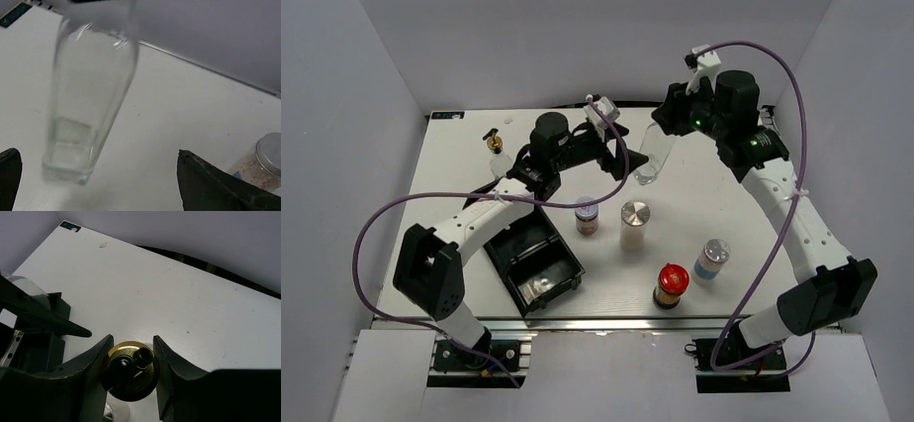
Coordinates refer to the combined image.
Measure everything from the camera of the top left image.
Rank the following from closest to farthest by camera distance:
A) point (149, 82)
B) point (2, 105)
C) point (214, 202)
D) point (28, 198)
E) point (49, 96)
point (214, 202), point (28, 198), point (2, 105), point (49, 96), point (149, 82)

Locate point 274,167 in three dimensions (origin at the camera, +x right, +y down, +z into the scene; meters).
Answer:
(0.157, 0.073, 0.346)

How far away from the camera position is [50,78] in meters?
0.55

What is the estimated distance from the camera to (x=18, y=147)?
0.45m

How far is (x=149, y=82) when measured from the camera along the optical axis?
0.60 m

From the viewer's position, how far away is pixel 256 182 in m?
0.38

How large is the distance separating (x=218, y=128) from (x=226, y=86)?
11.9cm

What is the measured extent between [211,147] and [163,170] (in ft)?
0.35

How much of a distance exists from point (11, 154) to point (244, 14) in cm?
60.4

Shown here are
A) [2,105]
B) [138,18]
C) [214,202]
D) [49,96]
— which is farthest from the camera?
[138,18]

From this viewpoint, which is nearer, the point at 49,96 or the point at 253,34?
the point at 49,96

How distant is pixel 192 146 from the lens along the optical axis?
0.52 meters

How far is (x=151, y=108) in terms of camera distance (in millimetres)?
553

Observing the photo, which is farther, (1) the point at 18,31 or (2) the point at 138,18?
(2) the point at 138,18

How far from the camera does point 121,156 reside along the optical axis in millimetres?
475

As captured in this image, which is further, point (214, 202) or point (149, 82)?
point (149, 82)

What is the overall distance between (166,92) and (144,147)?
0.469 feet

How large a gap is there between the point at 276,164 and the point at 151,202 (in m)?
0.19

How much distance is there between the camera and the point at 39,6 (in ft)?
2.38

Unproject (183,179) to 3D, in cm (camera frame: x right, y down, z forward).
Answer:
(2.1, 3.6, 13.7)

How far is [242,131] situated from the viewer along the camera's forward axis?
560 mm

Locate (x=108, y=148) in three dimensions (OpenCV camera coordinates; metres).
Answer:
(-0.054, 0.074, 0.479)

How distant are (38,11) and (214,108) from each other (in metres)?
0.48
